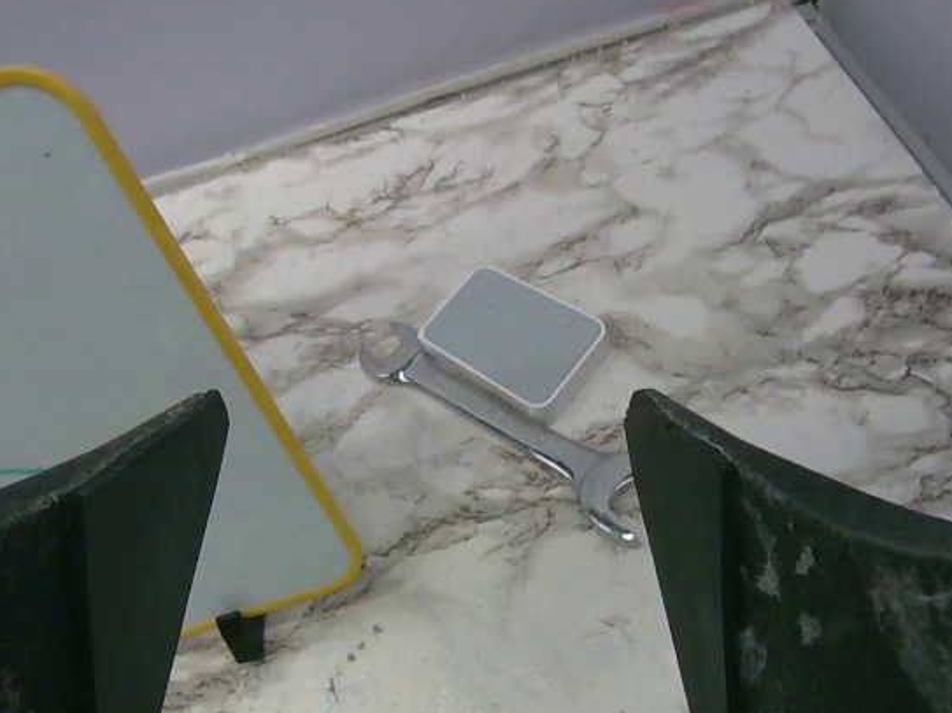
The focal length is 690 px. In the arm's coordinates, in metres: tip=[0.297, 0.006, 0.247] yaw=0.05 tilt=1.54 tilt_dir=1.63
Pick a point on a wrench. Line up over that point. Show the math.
Wrench: at (595, 472)
Spot straight below the gripper: (586, 652)
Offset right in the picture ≈ 0.017 m
Offset up in the picture ≈ 0.088 m
Picture right, in the arm's axes = (cos(yaw), sin(yaw)) = (cos(0.05), sin(0.05)) = (0.999, 0.050)
Picture up, in the arm's axes = (-sin(yaw), cos(yaw)) = (-0.050, 0.999)
Move = offset right × picture right + offset up × picture up = 0.017 × (0.999, 0.050) + 0.088 × (-0.050, 0.999) = (0.013, 0.089) m
Target = tip + move = (0.297, 0.006) + (0.013, 0.089) = (0.310, 0.095) m
Distance to move = √(0.013² + 0.089²) = 0.090 m
Already lined up (within 0.02 m)? 0.090 ≥ 0.02, so no
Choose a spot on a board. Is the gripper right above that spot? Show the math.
Board: at (53, 321)
Spot straight below the gripper: (586, 652)
Offset right in the picture ≈ -0.173 m
Offset up in the picture ≈ 0.094 m
Picture right, in the arm's axes = (cos(yaw), sin(yaw)) = (cos(0.05), sin(0.05)) = (0.999, 0.050)
Picture up, in the arm's axes = (-sin(yaw), cos(yaw)) = (-0.050, 0.999)
Move = offset right × picture right + offset up × picture up = -0.173 × (0.999, 0.050) + 0.094 × (-0.050, 0.999) = (-0.178, 0.085) m
Target = tip + move = (0.297, 0.006) + (-0.178, 0.085) = (0.119, 0.091) m
Distance to move = √((-0.178)² + 0.085²) = 0.197 m
Lined up (within 0.02 m)? 0.197 ≥ 0.02, so no
